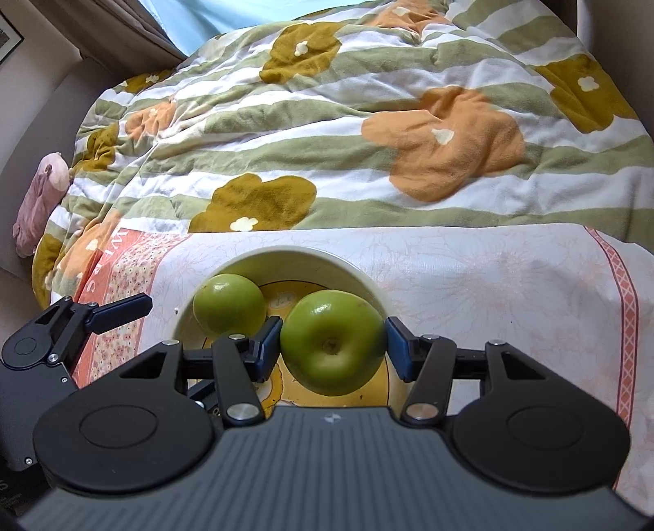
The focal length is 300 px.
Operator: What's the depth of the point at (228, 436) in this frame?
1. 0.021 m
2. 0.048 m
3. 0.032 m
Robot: 2
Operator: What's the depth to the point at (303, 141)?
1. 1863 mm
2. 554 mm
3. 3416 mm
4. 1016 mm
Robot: 2
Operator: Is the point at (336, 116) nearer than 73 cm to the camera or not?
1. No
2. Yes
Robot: 2
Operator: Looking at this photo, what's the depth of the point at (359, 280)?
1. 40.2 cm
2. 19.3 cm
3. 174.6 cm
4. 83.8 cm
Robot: 2
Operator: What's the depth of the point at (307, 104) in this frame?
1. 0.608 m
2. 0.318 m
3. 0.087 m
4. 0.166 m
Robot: 1
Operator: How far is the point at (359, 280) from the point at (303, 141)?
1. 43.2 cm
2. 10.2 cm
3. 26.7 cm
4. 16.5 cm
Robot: 1
